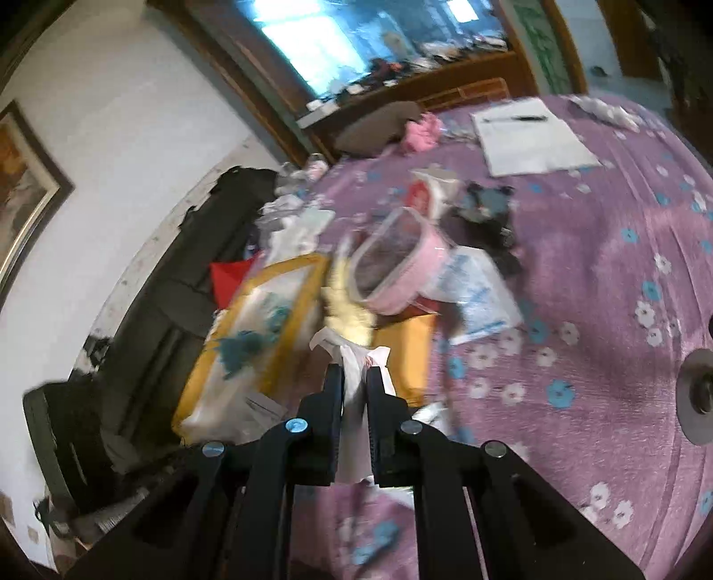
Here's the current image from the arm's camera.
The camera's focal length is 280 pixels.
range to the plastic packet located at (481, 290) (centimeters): 21.0
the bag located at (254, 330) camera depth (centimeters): 39.0
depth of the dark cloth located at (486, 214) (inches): 9.3
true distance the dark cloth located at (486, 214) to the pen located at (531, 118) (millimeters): 404
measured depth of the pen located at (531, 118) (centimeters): 38.1
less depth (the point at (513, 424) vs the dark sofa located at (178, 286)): point at (513, 424)
